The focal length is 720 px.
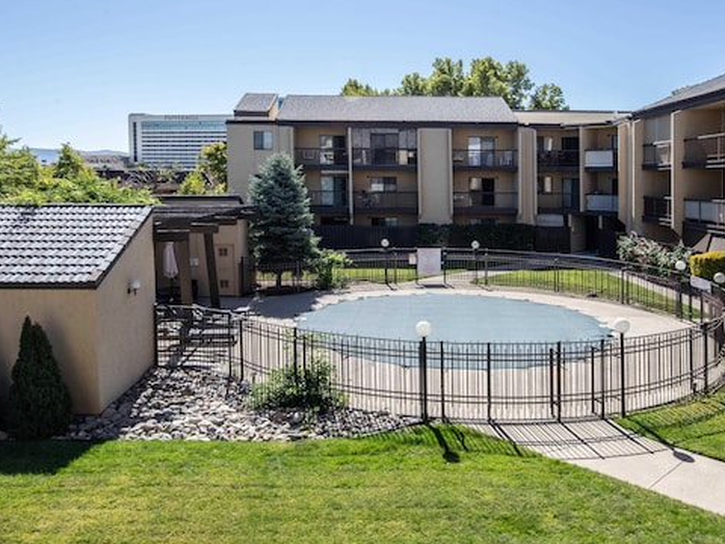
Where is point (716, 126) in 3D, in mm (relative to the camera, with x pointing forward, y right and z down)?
(30141, 14639, -6019)

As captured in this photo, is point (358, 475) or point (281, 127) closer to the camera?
point (358, 475)

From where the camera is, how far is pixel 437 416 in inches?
509

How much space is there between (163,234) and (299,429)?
847 cm

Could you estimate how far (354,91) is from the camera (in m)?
68.4

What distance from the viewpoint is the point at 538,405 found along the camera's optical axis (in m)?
13.8

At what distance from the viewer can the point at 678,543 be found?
8207 millimetres

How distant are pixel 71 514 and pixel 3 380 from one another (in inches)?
188

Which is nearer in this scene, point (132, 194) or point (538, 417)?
point (538, 417)

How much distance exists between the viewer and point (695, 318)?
74.9ft

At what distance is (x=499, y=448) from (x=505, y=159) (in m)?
32.1

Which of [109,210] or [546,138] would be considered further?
[546,138]

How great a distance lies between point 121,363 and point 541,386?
839cm

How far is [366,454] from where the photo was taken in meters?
11.0

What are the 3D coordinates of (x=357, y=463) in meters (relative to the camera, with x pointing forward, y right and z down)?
(10.57, -0.08, 2.81)

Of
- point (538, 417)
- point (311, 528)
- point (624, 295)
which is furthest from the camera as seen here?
point (624, 295)

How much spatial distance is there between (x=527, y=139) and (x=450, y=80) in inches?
1042

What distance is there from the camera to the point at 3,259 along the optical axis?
13.2 meters

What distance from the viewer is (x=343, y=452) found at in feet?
36.1

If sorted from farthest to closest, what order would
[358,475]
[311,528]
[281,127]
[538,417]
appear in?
[281,127] > [538,417] > [358,475] > [311,528]

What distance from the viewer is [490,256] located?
3719cm

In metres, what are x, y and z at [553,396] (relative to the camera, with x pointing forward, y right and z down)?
(13.60, 3.60, 2.35)

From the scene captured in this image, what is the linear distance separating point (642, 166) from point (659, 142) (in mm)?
1728
